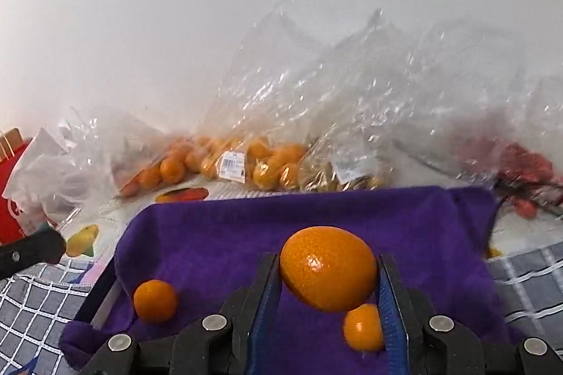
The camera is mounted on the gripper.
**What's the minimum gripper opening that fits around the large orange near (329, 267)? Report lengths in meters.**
0.033

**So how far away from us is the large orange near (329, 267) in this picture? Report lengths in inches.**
4.0

